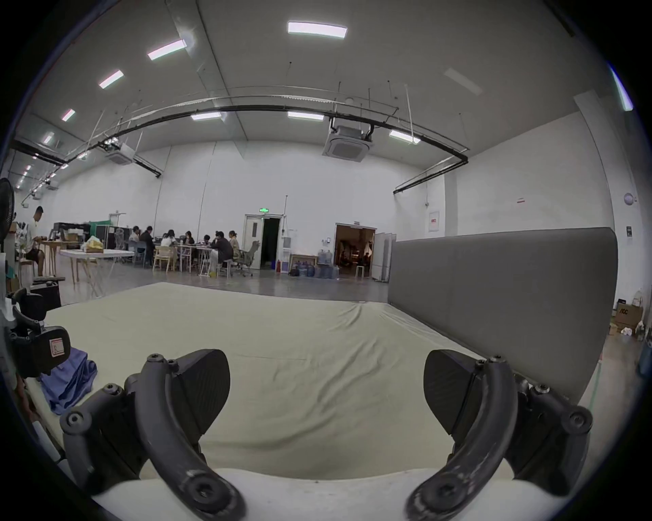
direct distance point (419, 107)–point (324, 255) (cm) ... 583.4
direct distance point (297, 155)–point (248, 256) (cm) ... 461.6
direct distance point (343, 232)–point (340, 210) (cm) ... 101.0
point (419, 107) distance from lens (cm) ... 390.5
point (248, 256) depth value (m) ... 5.241
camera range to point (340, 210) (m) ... 7.384
